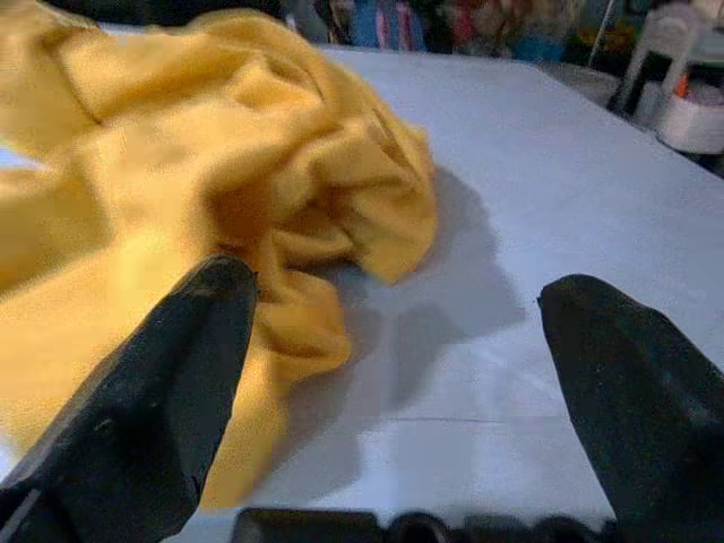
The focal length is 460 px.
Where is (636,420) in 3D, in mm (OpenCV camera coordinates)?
(42, 23, 70)

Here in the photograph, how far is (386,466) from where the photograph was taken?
0.147 m

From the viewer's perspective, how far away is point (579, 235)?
0.275m

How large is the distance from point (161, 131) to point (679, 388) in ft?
0.576

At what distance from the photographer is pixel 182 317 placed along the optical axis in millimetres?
71

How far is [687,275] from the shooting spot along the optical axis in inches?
9.66

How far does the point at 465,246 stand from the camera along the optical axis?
0.846ft

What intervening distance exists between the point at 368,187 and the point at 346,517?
5.83 inches

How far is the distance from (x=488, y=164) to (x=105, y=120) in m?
0.263

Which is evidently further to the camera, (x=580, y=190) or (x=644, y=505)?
(x=580, y=190)

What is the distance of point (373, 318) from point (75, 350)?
116 mm

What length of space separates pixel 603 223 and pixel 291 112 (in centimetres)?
21.8

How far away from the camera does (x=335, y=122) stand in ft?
0.591

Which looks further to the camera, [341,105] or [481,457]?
[341,105]

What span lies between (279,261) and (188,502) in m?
0.102

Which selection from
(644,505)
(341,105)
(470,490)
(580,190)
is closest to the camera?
(644,505)

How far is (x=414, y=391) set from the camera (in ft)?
0.567

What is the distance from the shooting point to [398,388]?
0.174 m

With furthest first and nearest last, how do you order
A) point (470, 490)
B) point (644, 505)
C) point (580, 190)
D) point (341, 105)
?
point (580, 190) → point (341, 105) → point (470, 490) → point (644, 505)

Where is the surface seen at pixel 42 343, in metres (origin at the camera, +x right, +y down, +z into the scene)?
(-0.089, 0.021, 0.129)

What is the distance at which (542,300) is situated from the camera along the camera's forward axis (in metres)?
0.106

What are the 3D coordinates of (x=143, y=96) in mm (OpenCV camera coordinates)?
(-105, -83, 221)

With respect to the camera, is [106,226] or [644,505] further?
[106,226]
